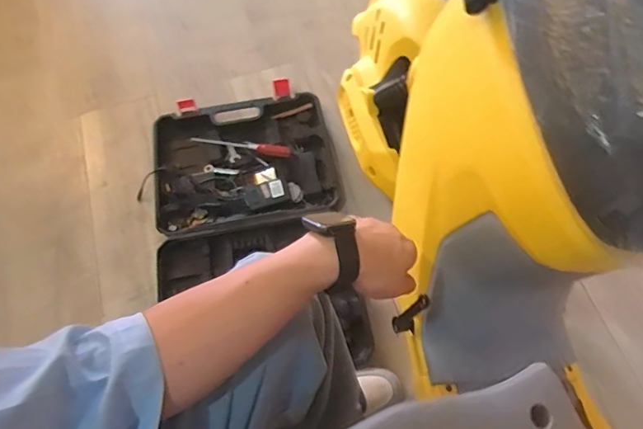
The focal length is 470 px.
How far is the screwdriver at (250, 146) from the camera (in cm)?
114.8
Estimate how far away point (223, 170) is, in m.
1.13
